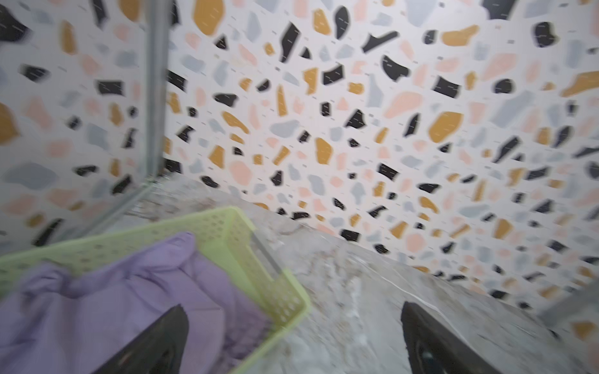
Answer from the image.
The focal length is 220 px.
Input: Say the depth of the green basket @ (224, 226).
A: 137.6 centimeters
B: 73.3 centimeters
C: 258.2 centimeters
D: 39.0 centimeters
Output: D
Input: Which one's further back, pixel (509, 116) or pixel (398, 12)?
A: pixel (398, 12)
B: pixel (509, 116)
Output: B
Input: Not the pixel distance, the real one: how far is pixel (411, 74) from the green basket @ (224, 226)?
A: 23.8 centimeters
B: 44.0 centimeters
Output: B
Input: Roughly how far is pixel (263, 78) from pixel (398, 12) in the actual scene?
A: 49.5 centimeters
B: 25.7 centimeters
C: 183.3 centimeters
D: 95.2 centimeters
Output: B
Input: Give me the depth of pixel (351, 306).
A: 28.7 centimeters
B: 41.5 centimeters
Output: B
